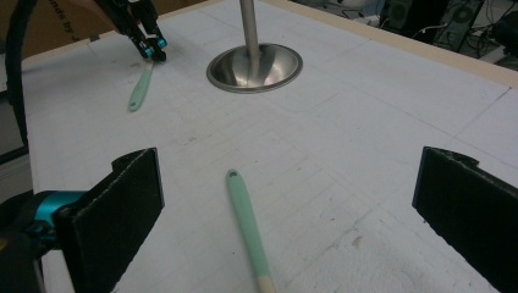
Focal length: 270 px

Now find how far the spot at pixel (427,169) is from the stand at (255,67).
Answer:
Around 33.6 centimeters
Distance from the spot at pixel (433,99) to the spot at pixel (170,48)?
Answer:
Around 42.7 centimeters
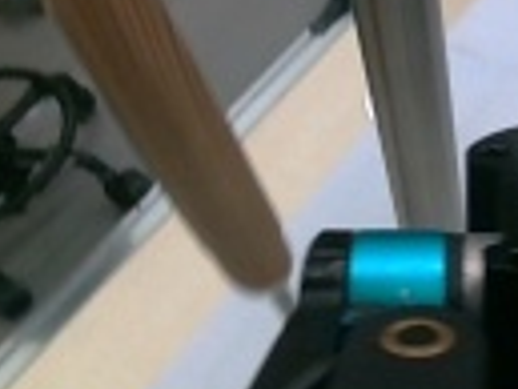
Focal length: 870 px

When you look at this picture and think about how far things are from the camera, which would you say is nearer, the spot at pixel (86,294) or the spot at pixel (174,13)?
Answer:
The spot at pixel (86,294)
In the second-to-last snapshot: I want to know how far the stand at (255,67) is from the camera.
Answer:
Around 39.1 centimeters
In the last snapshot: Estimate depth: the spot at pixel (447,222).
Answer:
Around 23.1 centimeters
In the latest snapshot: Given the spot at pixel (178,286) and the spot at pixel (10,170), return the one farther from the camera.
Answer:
The spot at pixel (10,170)
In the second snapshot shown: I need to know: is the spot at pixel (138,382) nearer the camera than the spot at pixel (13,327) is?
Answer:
Yes
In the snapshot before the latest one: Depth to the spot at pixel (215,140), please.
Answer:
Around 29.9 centimeters
